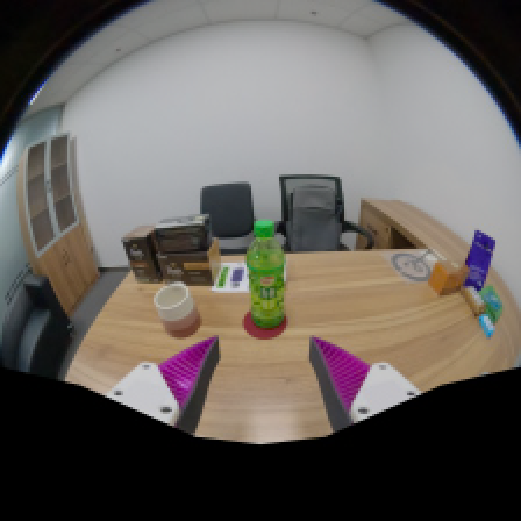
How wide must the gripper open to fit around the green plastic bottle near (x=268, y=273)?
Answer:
Around 5.2 centimeters, I'd say.
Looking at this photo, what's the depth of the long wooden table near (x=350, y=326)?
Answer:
It's about 36.4 centimeters away.
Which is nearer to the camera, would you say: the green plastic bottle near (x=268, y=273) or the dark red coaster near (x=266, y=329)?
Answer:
The green plastic bottle is closer.
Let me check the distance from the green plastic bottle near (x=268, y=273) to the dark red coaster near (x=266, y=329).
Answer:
12.9 centimeters
